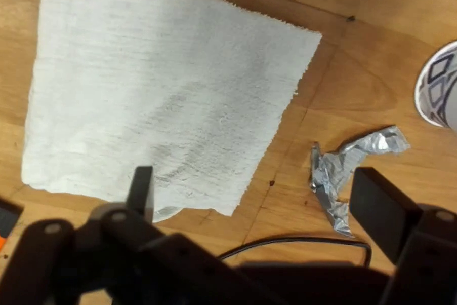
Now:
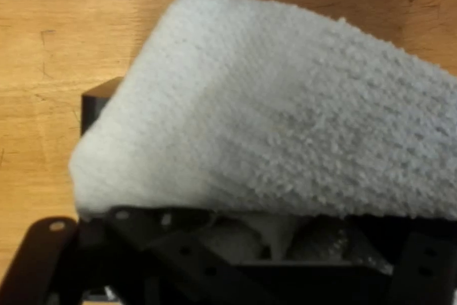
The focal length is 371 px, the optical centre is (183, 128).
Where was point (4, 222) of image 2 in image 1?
out of view
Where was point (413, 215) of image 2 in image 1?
on the gripper
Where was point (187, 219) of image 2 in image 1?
moved
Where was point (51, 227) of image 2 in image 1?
on the gripper
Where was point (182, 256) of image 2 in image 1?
on the gripper
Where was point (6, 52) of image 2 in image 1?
out of view
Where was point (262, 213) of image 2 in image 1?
out of view
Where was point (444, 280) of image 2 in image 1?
on the gripper
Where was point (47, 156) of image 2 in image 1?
out of view
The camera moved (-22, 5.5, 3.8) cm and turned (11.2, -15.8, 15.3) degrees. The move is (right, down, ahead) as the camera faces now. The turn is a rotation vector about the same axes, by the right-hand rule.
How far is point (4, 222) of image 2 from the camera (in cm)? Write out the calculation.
Same point in image 1: out of view, so can't triangulate
Depth ≈ 33.9 cm
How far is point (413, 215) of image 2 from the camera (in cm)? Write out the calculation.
Same point in image 1: it moves with the camera, so can't triangulate
Depth ≈ 11.5 cm
